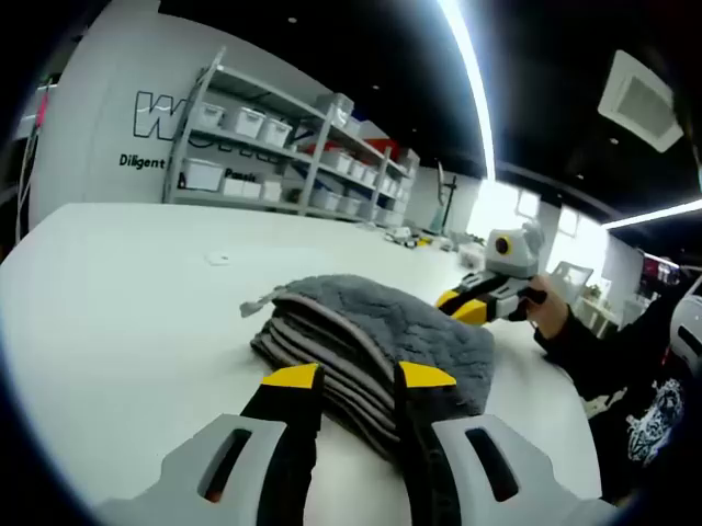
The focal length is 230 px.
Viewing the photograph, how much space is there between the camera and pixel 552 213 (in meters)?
4.24

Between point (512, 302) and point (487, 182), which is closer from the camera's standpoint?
point (512, 302)

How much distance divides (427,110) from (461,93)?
0.99m

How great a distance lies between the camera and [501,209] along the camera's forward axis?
16.397 ft

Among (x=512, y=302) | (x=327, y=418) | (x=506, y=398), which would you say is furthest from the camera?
(x=512, y=302)

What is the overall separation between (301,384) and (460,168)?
6529 mm

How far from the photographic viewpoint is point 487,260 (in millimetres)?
324

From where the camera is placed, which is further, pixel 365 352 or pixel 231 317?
pixel 231 317

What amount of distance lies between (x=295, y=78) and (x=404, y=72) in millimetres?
1638

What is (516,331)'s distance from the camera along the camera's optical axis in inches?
16.32

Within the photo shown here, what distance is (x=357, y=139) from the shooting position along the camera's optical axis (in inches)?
116.12

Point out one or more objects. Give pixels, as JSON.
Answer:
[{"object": "white counter", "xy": [122, 318]}, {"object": "grey folded towel", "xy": [380, 329]}]

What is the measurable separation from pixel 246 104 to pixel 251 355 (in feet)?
9.56

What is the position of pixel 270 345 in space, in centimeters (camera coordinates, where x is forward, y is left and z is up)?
(16.7, 6.7, -6.6)

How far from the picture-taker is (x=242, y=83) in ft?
4.96

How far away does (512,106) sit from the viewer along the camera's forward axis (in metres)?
2.38

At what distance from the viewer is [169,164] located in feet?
5.55

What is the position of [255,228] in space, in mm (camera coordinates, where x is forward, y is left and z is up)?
(681, 315, 106)
